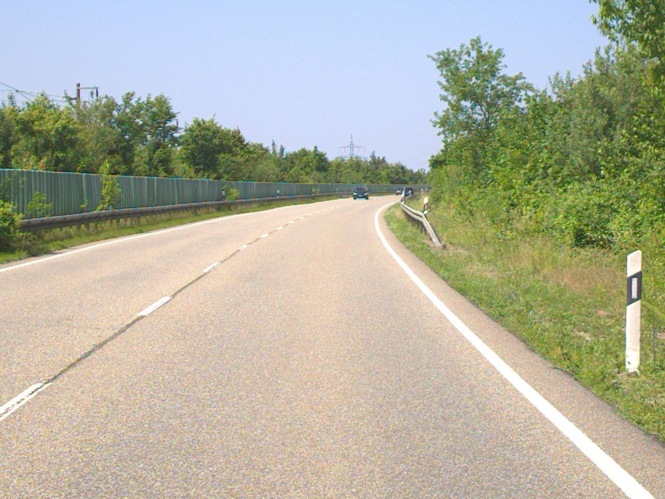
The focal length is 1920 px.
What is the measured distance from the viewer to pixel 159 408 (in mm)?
13082

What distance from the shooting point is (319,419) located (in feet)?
41.9

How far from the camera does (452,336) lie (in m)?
19.9

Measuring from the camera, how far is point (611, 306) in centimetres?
2750

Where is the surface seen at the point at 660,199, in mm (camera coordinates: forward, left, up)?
(31678, -5414, 816)

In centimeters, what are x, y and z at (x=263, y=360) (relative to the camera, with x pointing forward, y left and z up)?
(1707, 62, -98)

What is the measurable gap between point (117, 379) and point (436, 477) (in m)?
5.18

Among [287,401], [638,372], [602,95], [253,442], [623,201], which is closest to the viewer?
[253,442]

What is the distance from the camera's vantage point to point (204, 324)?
20.9 meters

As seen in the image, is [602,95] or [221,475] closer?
[221,475]

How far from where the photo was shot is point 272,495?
9.60 m

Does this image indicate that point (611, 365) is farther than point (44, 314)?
No

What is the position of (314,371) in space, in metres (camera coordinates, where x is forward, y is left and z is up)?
(16.11, 0.15, -1.01)

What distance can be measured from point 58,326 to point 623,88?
74.7ft

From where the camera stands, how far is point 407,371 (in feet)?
53.4

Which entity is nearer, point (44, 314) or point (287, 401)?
point (287, 401)

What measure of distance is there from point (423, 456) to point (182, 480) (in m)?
1.71

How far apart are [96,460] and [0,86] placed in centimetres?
5333

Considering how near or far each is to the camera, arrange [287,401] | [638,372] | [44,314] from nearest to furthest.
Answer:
[287,401] < [638,372] < [44,314]

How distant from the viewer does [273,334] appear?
20029mm

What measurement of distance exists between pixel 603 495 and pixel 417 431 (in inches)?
100

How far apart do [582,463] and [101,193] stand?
1930 inches

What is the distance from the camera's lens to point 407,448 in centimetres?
1148
